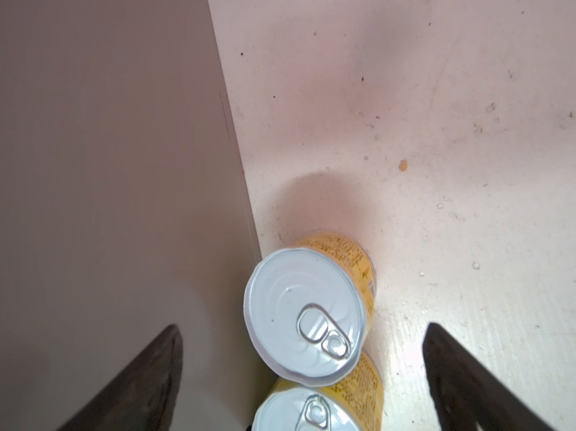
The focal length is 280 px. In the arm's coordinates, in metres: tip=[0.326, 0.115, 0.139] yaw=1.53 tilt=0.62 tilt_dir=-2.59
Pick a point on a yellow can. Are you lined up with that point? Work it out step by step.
Yellow can: at (306, 304)
Where the gripper would land, going straight down: (340, 279)
Error right in the picture ≈ -0.019 m
Error up in the picture ≈ -0.015 m
Picture right, in the arm's axes = (cos(yaw), sin(yaw)) = (cos(1.53), sin(1.53)) = (0.041, 0.999)
Picture up, in the arm's axes = (-sin(yaw), cos(yaw)) = (-0.999, 0.041)
Move = error right × picture right + error up × picture up = -0.019 × (0.041, 0.999) + (-0.015) × (-0.999, 0.041) = (0.014, -0.020) m
New position = tip + move = (0.326, 0.115) + (0.014, -0.020) = (0.340, 0.095) m
Distance to move = √(0.014² + (-0.020)²) = 0.024 m
Lined up (within 0.02 m)? 0.024 ≥ 0.02, so no
